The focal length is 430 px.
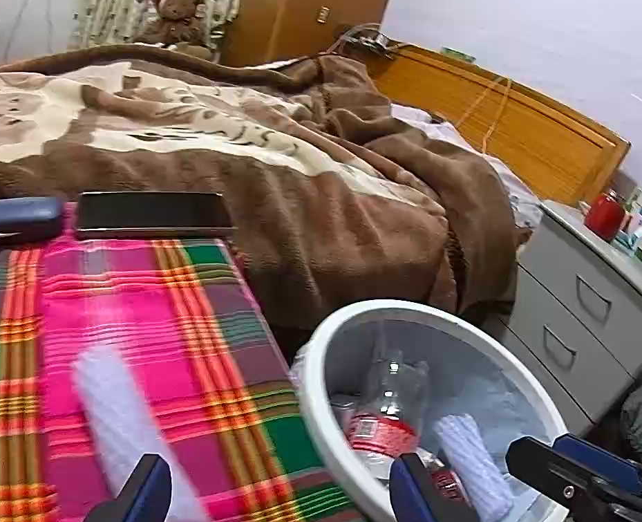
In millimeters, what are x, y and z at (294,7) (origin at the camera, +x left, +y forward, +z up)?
(92, 1769, 1220)

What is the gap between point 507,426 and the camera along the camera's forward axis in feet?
1.15

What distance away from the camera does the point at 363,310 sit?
353mm

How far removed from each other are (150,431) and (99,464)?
0.129 feet

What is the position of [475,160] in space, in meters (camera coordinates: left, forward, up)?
(-0.347, 0.904, 0.237)

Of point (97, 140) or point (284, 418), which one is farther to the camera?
point (97, 140)

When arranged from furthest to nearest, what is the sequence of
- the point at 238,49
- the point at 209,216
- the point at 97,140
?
the point at 238,49, the point at 97,140, the point at 209,216

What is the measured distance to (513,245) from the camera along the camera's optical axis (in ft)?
2.88

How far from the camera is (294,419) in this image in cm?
24.6

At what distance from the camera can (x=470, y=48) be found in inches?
59.74

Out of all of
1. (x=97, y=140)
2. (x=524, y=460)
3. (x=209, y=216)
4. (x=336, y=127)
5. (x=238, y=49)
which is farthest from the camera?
(x=238, y=49)

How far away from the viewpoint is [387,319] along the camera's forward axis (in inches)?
14.84

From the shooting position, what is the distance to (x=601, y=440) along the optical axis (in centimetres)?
72.7

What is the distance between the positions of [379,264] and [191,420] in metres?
0.55

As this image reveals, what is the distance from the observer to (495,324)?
955 millimetres

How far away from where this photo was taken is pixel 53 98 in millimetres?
904

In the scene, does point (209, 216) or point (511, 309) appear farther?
point (511, 309)

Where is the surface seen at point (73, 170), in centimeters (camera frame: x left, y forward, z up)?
(32.8, 50.3, 13.9)

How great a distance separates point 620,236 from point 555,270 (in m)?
0.26

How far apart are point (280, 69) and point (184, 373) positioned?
1.61 m

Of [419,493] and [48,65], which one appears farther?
[48,65]

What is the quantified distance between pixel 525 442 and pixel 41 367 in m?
0.27

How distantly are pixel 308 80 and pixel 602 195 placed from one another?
1147 mm
